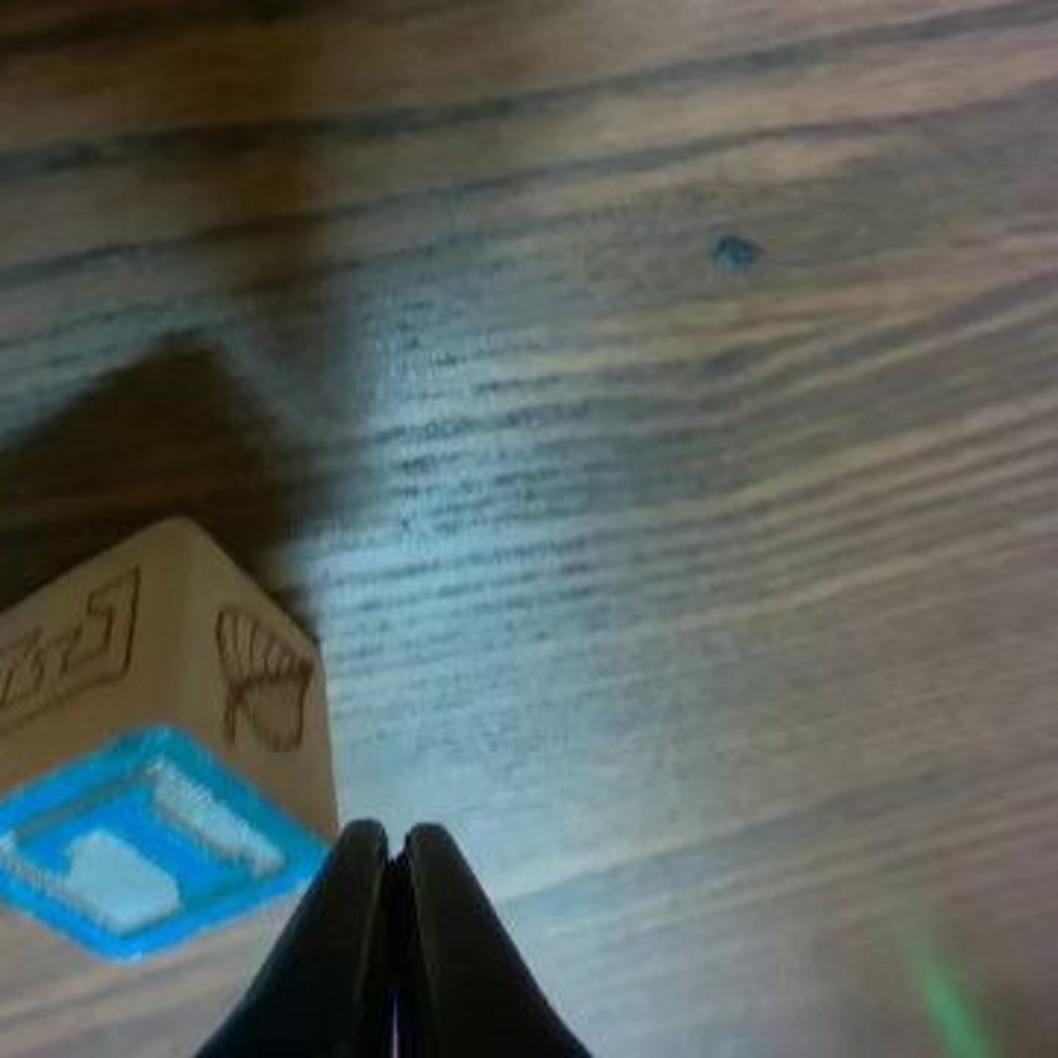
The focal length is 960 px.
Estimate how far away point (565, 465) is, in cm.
10.9
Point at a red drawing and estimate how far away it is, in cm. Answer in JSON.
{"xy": [265, 671], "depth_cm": 10.5}
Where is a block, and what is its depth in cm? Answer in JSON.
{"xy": [136, 780], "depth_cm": 8.7}
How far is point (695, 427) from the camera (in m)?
0.11
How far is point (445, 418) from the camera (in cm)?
10.3
